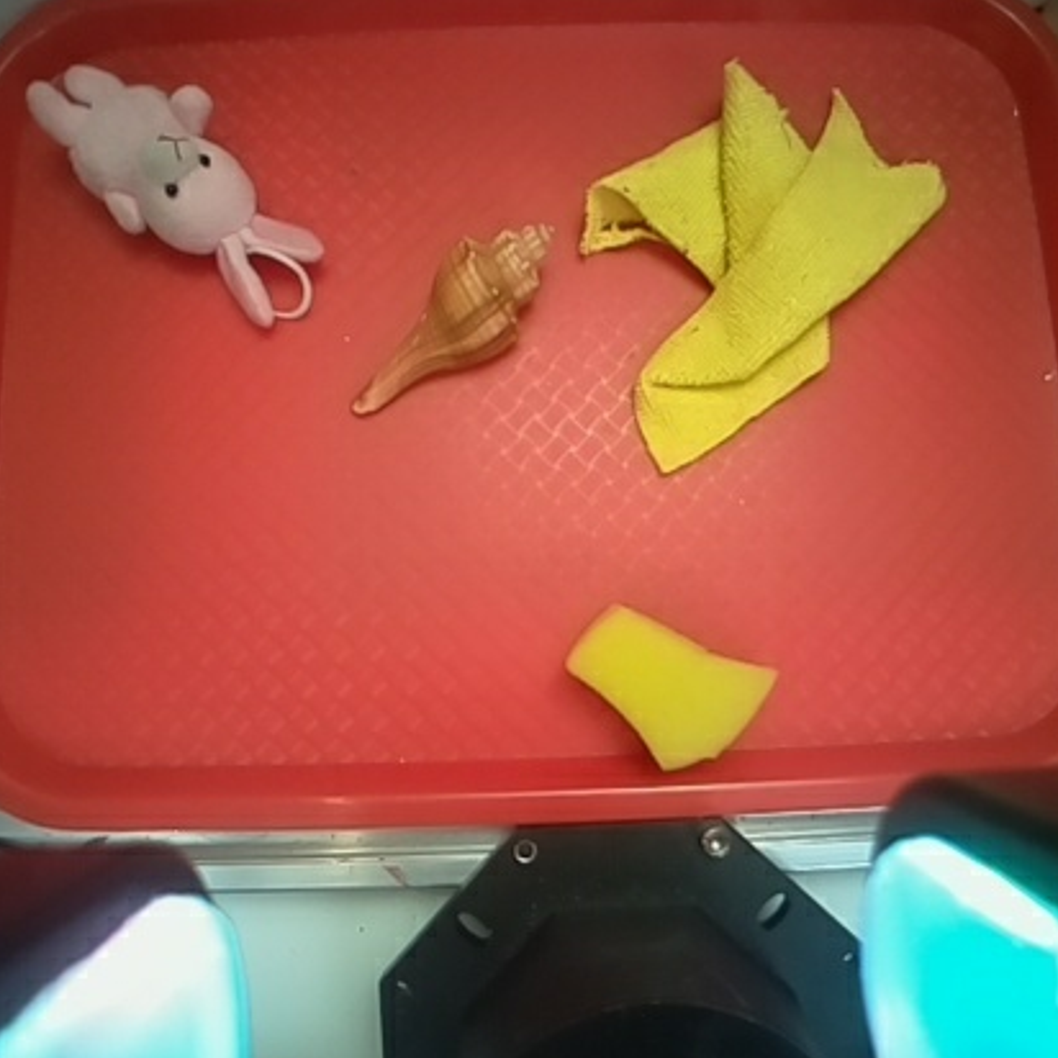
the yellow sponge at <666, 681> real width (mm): 33
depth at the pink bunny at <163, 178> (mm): 259
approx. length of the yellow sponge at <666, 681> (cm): 6
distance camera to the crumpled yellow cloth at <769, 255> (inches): 10
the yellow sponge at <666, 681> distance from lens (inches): 10
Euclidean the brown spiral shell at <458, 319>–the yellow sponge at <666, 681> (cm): 13
